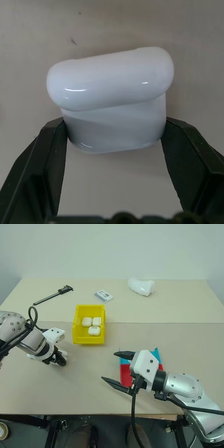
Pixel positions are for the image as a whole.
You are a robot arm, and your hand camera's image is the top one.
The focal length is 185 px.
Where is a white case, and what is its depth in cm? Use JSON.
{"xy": [112, 100], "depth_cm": 7.4}
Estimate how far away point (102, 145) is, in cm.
9.2
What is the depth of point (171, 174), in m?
0.08
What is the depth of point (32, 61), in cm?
9.5
